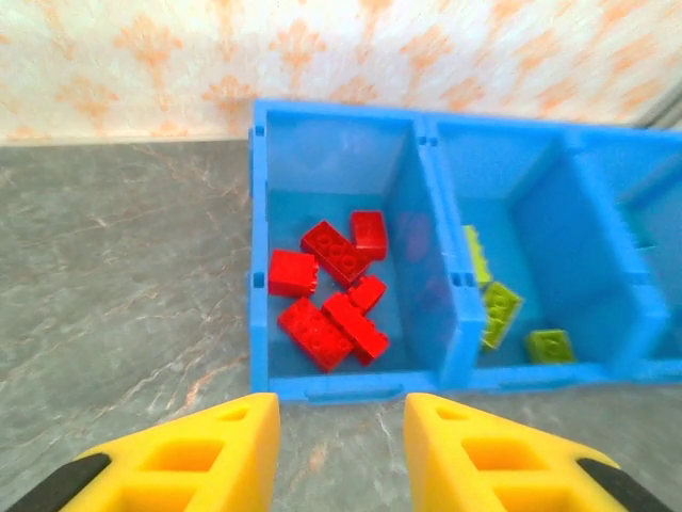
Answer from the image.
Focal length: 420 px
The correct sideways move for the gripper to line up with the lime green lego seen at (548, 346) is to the right.
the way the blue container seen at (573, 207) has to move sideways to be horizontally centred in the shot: left.
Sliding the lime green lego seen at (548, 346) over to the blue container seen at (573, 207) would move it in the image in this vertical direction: up.
